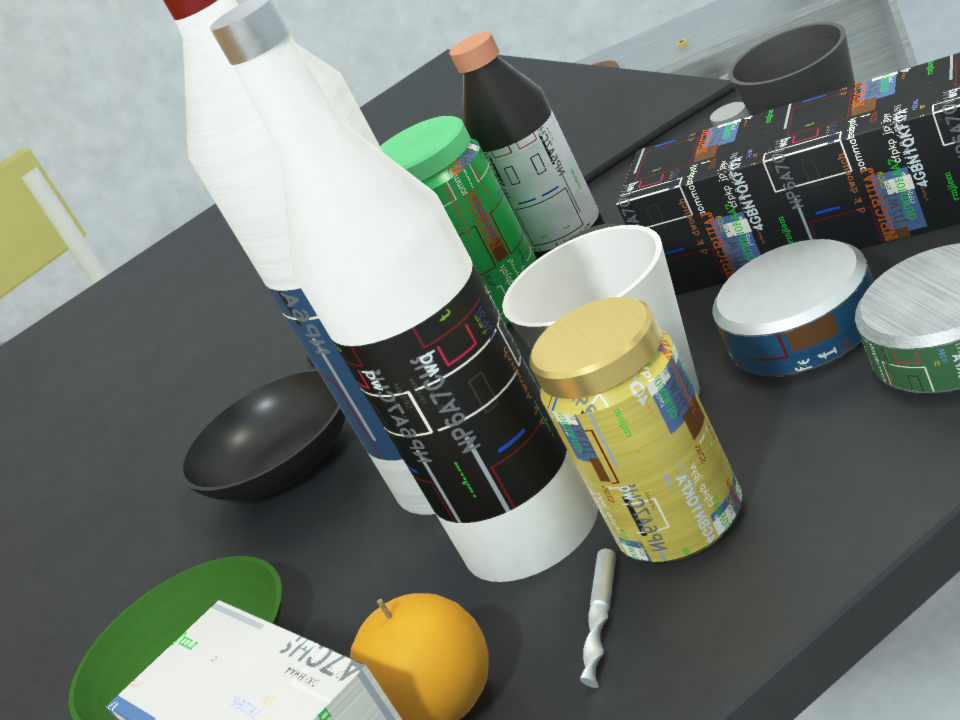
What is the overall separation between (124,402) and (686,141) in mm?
504

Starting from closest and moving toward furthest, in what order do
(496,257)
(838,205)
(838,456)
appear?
(838,456)
(838,205)
(496,257)

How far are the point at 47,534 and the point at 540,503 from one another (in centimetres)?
44.8

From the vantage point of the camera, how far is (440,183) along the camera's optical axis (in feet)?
2.974

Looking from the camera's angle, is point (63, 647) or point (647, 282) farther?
point (63, 647)

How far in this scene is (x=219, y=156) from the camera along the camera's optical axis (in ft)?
2.337

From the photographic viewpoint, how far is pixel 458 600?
0.739 meters

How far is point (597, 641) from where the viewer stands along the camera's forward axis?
2.158 feet

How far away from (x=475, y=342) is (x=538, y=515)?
9.7 cm

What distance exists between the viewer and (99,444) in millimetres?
1103

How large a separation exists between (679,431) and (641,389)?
31 mm

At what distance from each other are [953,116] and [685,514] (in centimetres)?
28.0

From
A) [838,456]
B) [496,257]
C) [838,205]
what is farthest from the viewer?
[496,257]

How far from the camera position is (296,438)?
957mm

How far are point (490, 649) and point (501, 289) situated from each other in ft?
1.008

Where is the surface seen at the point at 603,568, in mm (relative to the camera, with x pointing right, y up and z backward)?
(58, -98, -693)

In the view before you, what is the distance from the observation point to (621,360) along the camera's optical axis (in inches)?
24.93

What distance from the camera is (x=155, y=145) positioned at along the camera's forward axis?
12.829ft

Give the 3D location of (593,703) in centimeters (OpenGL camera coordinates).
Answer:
(4.9, -14.8, -63.4)

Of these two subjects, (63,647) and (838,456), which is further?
(63,647)

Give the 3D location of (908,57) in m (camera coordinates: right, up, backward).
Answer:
(0.566, 0.399, -1.940)

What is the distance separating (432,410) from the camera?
2.236 feet

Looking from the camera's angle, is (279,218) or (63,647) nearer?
(279,218)
